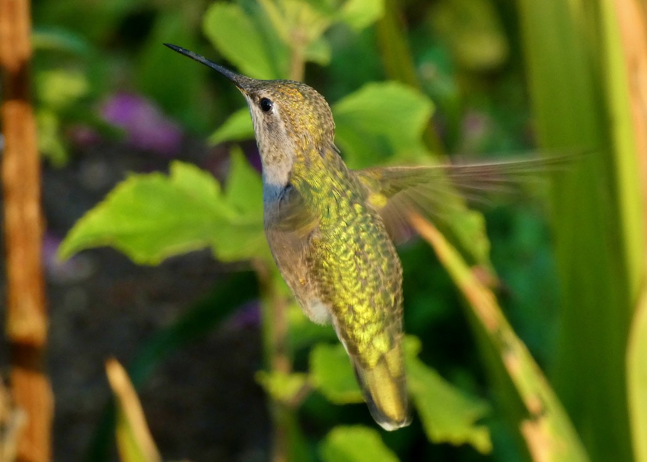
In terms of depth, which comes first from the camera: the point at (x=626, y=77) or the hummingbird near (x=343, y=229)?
hummingbird near (x=343, y=229)
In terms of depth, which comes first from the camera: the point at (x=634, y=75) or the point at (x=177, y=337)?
point at (x=634, y=75)
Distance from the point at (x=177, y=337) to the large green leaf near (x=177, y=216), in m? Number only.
0.085
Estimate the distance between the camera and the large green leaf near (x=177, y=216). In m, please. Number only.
0.286
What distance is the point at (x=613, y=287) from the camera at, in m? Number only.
0.319
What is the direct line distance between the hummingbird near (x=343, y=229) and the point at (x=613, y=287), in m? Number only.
0.095
